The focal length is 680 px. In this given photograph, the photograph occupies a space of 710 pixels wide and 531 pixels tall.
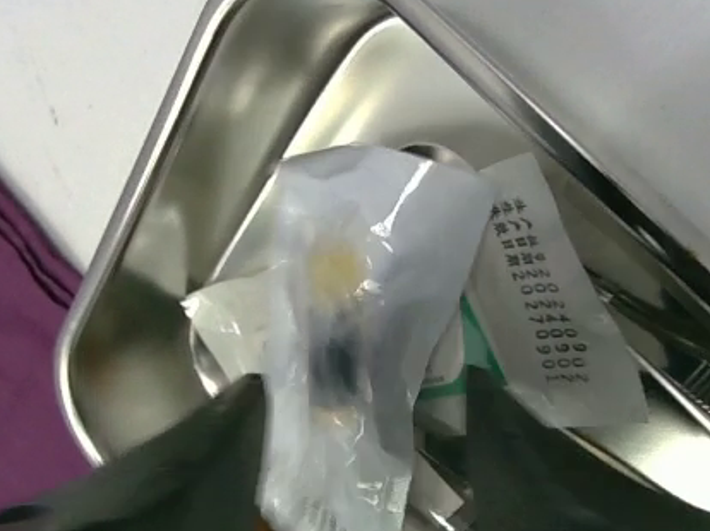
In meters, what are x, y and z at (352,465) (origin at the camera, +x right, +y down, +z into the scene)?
(-0.001, 0.050, 0.166)

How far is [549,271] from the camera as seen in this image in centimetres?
13.3

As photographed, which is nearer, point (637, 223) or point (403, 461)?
point (637, 223)

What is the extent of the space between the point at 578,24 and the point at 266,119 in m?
0.07

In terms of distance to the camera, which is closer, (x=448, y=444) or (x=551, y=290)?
(x=551, y=290)

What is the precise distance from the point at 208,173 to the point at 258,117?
0.061ft

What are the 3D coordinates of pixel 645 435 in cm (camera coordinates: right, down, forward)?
(6.6, 3.9, 14.9)

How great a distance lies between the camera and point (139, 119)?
21.3cm

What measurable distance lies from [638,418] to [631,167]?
2.05 inches

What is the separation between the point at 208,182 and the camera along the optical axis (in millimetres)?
172

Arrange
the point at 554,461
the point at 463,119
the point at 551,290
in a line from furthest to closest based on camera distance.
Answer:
the point at 463,119
the point at 551,290
the point at 554,461

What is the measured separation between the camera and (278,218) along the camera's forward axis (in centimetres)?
16.7

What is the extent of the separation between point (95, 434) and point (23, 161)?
10.9 cm

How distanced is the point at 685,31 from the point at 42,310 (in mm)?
231

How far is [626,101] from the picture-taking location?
0.14 metres

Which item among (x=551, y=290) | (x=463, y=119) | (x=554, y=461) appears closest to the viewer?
(x=554, y=461)

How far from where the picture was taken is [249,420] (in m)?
0.12

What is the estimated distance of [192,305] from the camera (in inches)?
8.33

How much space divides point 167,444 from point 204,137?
0.08 meters

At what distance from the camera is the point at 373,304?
0.15 metres

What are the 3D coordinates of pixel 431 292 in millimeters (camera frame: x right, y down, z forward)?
(17, 6, 148)

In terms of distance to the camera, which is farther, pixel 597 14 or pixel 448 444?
pixel 448 444

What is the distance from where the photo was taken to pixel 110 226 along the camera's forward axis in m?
0.16
